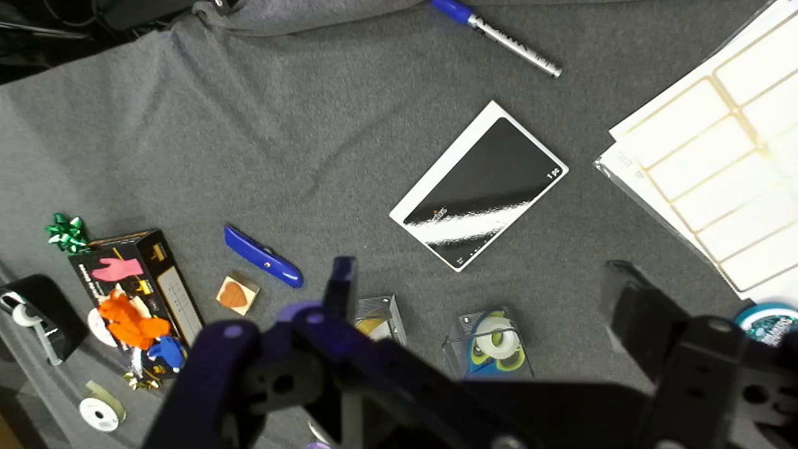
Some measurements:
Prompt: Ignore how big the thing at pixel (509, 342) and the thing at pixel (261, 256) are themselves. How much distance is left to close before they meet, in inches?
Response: 10.5

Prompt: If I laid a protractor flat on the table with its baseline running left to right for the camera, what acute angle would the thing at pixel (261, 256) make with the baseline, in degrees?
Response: 30

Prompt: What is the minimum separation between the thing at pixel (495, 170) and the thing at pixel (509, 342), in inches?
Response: 2.8

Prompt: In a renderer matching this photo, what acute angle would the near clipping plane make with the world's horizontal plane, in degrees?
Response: 26

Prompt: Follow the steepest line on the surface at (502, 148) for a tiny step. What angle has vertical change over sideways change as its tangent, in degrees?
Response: 1

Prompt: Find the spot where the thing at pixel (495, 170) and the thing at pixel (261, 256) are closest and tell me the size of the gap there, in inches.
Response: 6.7

